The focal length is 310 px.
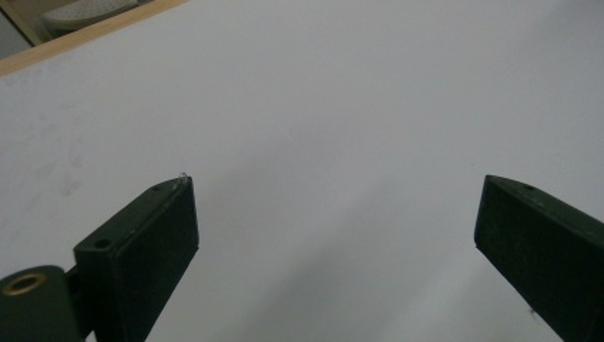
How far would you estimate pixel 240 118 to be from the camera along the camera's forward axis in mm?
222

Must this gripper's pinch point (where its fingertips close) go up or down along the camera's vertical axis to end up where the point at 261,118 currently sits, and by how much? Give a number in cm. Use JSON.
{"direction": "up", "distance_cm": 4.3}

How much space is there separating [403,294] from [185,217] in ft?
0.343

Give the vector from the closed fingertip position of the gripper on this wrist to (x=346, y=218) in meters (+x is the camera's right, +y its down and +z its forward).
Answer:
(0.014, 0.019, 0.052)

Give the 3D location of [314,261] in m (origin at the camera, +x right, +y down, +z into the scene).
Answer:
(0.007, 0.045, 0.152)

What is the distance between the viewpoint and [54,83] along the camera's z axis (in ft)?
0.887

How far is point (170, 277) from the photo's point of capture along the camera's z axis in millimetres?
79

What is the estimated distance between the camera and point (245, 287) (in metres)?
0.147

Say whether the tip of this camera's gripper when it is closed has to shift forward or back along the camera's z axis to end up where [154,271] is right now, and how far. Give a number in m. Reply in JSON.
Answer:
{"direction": "back", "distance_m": 0.040}

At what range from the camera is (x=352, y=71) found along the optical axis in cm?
24.3

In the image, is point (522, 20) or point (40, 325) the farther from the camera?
point (522, 20)

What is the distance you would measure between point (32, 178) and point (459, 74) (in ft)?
1.015

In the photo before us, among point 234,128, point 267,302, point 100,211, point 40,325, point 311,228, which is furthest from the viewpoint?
point 234,128

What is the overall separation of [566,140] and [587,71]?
7.7 centimetres

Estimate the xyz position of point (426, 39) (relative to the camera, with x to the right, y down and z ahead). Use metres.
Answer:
(0.107, -0.112, 0.261)

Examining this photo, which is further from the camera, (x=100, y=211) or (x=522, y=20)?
(x=522, y=20)

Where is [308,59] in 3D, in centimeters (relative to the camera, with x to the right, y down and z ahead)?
(0.6, -9.3, 25.9)

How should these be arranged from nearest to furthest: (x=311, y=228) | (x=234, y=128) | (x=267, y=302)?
(x=267, y=302)
(x=311, y=228)
(x=234, y=128)

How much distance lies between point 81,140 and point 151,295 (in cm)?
20.3

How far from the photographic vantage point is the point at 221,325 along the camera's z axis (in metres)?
0.138

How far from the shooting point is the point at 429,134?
197mm

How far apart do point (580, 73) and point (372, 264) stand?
213 millimetres

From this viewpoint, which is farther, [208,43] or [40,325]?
[208,43]

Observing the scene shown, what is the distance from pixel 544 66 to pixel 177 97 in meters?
0.280

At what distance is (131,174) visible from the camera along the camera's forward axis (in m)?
0.199

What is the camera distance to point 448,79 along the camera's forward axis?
0.228m

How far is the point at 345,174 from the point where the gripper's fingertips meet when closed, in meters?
0.073
